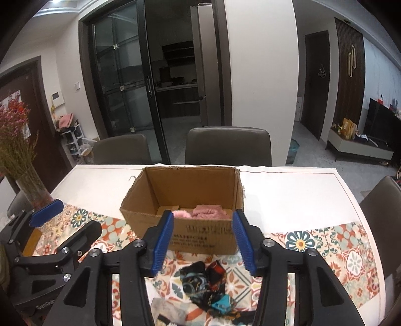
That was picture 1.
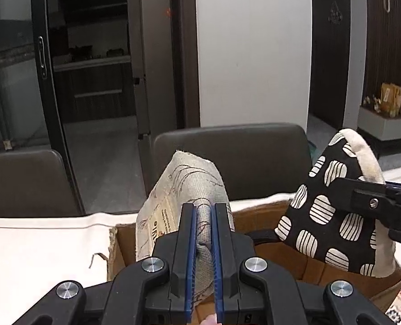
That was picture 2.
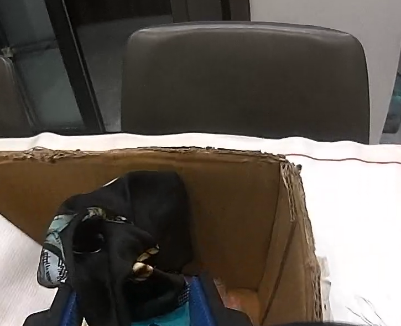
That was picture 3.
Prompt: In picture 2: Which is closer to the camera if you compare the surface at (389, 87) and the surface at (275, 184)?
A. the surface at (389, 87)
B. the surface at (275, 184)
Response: B

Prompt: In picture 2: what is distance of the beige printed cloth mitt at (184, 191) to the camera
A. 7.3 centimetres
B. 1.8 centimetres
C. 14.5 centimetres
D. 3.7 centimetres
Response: C

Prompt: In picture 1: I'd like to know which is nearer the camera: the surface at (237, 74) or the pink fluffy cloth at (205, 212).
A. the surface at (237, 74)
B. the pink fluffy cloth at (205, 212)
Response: B

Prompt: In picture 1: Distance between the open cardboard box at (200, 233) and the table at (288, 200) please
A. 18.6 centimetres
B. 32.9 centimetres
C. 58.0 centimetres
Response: B

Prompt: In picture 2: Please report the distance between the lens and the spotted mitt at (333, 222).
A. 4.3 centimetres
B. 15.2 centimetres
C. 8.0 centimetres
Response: B

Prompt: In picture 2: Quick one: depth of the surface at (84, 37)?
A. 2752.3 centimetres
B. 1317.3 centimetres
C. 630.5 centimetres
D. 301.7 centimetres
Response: D

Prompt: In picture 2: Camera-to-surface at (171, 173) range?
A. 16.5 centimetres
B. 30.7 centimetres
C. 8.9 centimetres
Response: A

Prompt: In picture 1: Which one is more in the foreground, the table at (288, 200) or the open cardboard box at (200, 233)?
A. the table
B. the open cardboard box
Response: B

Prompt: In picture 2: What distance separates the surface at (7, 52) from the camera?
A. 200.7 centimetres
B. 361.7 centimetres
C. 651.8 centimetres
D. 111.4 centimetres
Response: D

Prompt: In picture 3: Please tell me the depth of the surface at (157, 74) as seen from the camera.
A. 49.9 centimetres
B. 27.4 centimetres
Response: A

